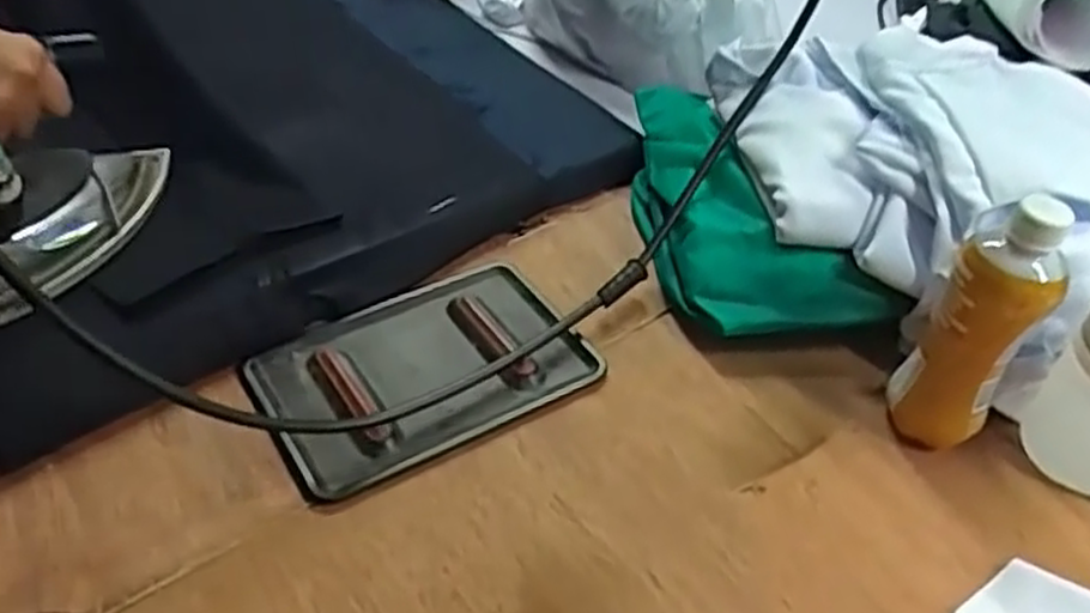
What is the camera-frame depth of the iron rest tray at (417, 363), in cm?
63.1
